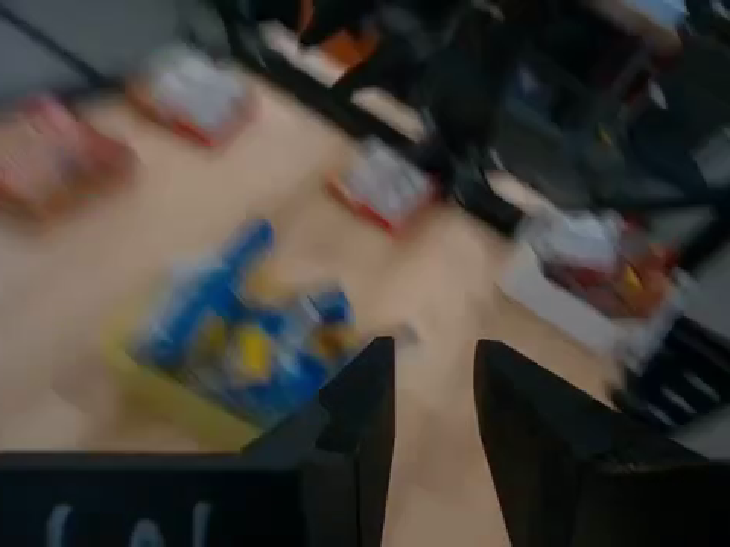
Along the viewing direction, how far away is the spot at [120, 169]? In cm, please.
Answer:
51.8 cm.
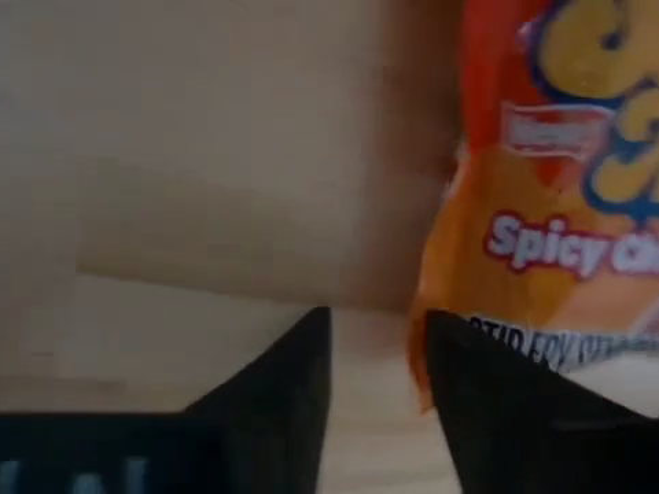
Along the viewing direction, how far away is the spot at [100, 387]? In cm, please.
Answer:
8.6 cm.
